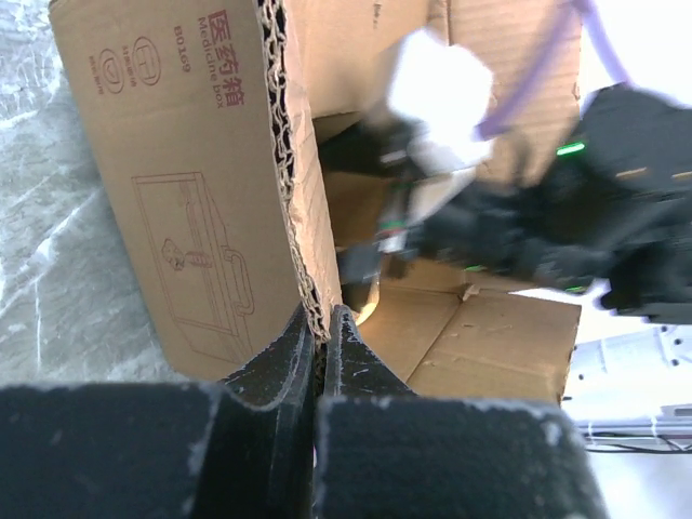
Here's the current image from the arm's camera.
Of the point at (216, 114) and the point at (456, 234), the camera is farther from the point at (456, 234).
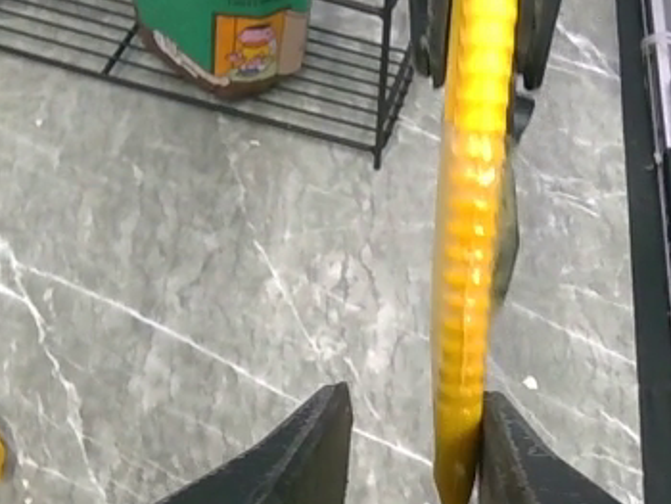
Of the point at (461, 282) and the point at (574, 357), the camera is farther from the point at (574, 357).
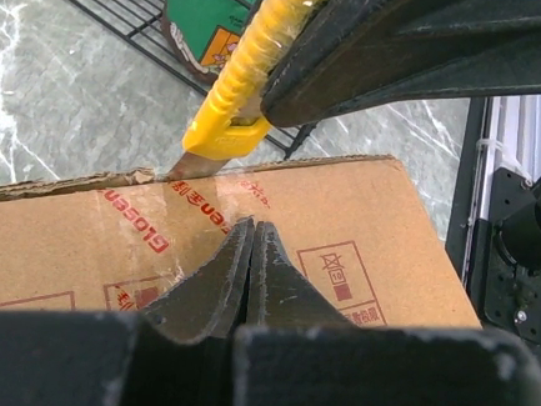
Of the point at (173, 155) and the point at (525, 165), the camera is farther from the point at (525, 165).
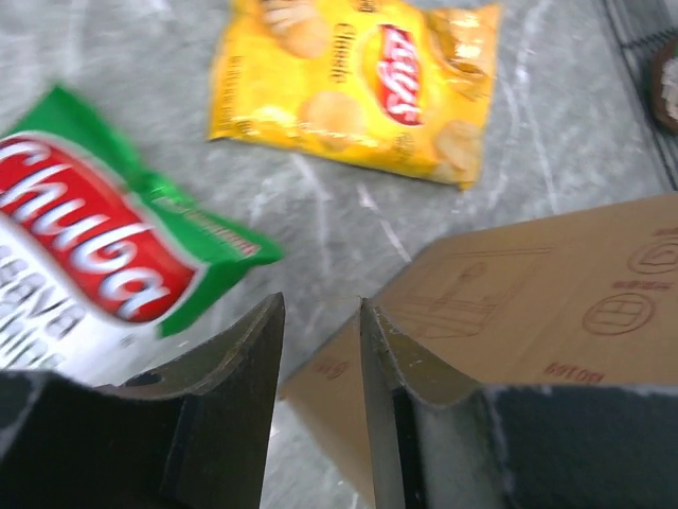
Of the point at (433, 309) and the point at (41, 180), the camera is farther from the point at (433, 309).
